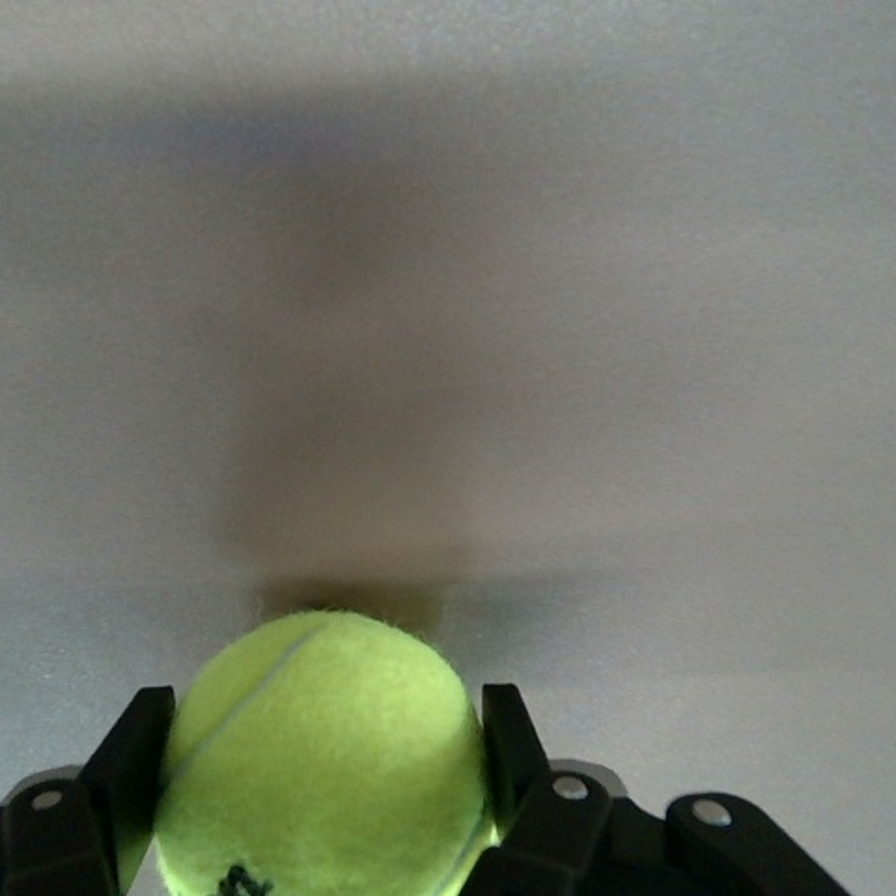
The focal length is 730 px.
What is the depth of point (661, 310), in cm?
13.0
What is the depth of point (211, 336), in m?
0.135
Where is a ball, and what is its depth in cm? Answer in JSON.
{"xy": [316, 719], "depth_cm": 12.4}
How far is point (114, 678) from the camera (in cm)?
18.0
